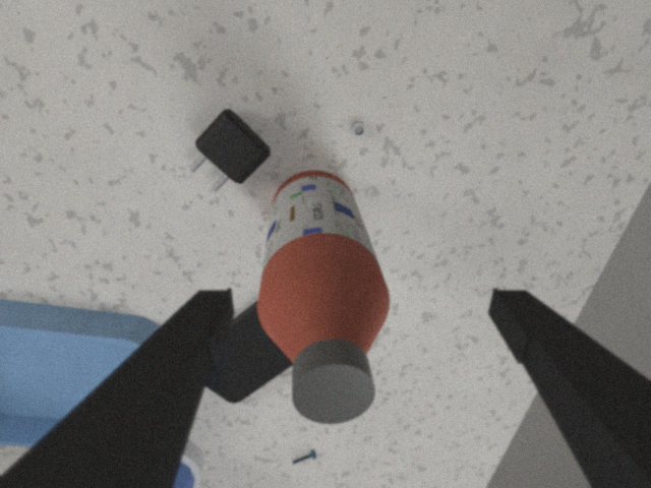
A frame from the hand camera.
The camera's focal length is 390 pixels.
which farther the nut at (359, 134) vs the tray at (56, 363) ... The tray
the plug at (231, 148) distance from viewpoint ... 24.8 cm
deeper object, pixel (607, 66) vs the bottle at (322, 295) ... Pixel (607, 66)
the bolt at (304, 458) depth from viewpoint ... 41.4 cm
